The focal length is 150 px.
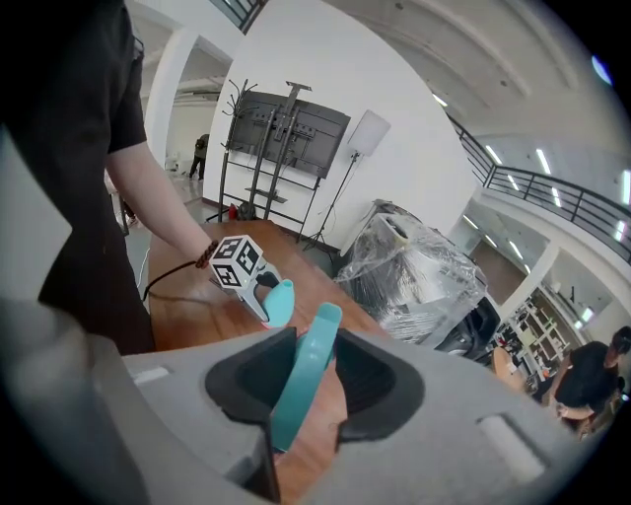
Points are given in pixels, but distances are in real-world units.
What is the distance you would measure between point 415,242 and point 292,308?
1.582ft

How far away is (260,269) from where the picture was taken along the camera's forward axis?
31.2cm

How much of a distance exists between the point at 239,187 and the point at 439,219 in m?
2.68

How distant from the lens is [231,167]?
145.4 cm

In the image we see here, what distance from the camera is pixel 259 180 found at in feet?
4.87

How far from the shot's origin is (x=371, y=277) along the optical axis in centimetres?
68.2

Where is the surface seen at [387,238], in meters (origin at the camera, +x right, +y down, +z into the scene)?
(0.288, -0.060, 0.572)

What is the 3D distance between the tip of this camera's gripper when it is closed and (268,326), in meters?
0.29

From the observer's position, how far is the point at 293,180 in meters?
1.50

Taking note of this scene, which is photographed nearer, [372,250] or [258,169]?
[372,250]

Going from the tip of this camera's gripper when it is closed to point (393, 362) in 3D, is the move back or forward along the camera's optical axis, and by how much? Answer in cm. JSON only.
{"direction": "back", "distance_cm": 5.2}

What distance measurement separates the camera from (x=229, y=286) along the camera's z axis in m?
0.26

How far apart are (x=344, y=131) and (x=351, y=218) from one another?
949 millimetres

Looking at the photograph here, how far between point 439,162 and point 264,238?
2118 mm

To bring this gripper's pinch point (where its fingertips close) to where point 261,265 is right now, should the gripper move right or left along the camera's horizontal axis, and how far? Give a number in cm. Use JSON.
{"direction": "left", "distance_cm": 11.0}

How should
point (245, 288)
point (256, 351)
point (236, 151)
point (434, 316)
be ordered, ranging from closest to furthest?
point (256, 351) → point (245, 288) → point (434, 316) → point (236, 151)

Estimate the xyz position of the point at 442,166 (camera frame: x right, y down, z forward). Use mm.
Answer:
(1538, -1069, 1357)

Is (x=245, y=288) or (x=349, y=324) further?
(x=349, y=324)

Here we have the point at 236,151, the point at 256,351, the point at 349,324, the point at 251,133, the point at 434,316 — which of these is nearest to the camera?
the point at 256,351

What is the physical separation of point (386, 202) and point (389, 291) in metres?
0.98

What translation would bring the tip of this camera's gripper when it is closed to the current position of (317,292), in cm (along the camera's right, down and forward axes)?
(1.0, 8.6, 40.7)

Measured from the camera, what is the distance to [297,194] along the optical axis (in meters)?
1.60

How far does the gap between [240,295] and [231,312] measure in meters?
0.12

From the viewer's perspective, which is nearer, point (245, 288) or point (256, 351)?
point (256, 351)

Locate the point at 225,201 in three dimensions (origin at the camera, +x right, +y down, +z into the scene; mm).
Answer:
(-1193, -666, 1701)

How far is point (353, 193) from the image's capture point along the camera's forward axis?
1.58 meters

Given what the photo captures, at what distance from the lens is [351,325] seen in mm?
446
